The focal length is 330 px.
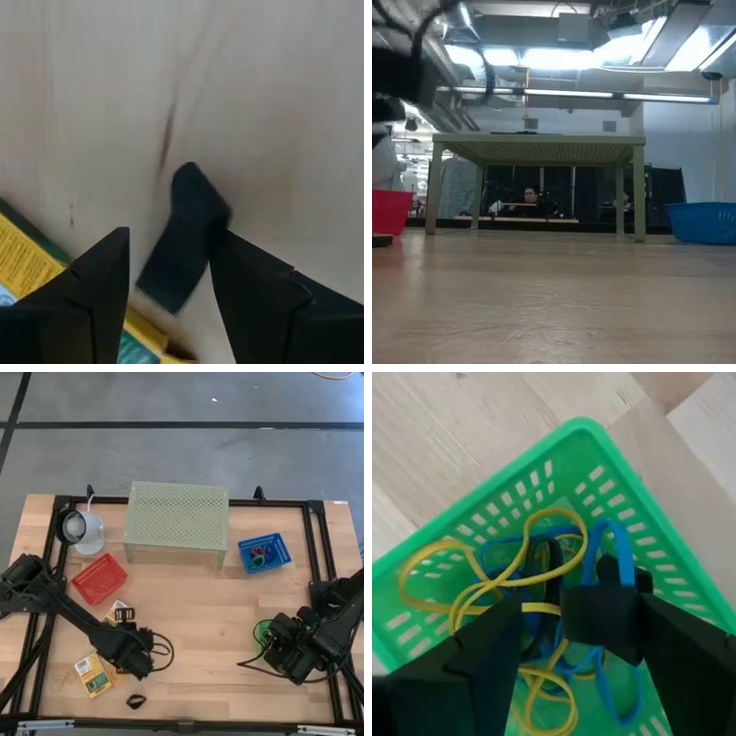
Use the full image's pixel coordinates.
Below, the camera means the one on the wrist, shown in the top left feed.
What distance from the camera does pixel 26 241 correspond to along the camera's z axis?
0.13m

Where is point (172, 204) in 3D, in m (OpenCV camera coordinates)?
(-0.004, 0.008, 0.120)

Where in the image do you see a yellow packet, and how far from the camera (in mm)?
[9, 257], 130 mm

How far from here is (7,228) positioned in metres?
0.13

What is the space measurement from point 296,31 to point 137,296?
0.11 metres

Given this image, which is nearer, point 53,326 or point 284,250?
point 53,326

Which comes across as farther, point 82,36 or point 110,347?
point 82,36

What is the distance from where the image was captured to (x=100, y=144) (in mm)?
123

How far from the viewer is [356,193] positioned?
110 millimetres

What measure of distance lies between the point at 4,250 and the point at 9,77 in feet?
0.24

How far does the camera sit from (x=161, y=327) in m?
0.13

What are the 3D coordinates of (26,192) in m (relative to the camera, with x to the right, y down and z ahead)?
(-0.067, 0.005, 0.134)

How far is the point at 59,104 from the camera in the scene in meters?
0.12

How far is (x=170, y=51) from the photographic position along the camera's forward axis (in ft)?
0.36

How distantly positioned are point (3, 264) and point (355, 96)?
0.14 metres

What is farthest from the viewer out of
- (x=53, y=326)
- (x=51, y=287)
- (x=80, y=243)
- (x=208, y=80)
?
(x=80, y=243)

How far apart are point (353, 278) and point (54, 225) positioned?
0.11 metres

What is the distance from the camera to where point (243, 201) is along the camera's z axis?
11.7 centimetres
